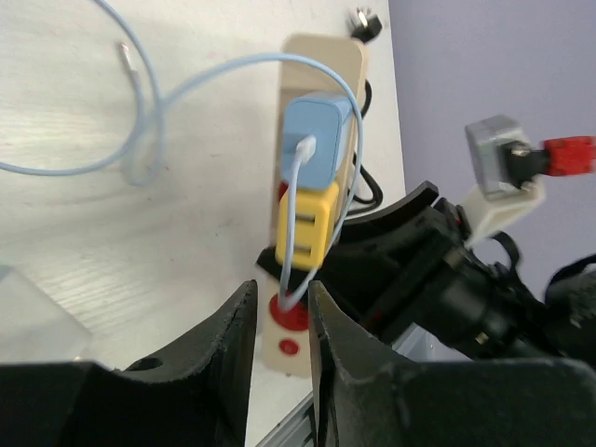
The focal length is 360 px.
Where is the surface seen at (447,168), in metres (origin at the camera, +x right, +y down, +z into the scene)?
(0.249, -0.101, 0.628)

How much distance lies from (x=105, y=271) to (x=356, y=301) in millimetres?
163

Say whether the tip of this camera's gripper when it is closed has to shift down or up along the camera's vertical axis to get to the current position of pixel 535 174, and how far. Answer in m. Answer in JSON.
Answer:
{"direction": "up", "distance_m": 0.050}

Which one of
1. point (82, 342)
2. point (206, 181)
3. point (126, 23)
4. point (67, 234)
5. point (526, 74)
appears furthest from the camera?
point (526, 74)

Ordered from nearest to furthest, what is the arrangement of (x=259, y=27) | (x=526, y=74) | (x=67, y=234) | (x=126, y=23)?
(x=67, y=234) → (x=126, y=23) → (x=259, y=27) → (x=526, y=74)

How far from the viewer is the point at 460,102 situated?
593mm

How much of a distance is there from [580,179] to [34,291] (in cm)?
64.9

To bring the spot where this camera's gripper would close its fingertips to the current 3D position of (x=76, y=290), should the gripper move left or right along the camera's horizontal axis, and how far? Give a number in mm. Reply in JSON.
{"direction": "left", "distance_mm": 131}

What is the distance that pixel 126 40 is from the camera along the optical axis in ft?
0.801

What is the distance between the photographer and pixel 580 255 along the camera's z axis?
0.547 m

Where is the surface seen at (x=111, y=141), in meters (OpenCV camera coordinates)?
(-0.126, -0.056, 0.236)

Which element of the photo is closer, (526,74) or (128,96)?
(128,96)

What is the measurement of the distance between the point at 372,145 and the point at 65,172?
401mm

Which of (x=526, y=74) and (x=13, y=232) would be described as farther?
(x=526, y=74)

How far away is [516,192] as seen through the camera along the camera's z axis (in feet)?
0.628

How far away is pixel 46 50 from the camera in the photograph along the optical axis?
0.207 m

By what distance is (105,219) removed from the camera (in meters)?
0.233

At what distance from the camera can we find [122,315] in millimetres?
242

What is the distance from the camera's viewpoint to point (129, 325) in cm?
24.7

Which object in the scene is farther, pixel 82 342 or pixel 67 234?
pixel 67 234

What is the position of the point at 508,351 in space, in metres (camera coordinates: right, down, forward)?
(0.124, 0.075, 0.217)

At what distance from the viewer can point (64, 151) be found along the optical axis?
0.705 feet

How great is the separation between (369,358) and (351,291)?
0.512 ft

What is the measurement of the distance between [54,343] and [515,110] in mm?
630

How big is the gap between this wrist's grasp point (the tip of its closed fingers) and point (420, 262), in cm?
8.7

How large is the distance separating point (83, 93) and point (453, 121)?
553 mm

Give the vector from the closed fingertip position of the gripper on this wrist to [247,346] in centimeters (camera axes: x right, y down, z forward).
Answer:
(-0.9, 1.2, -3.8)
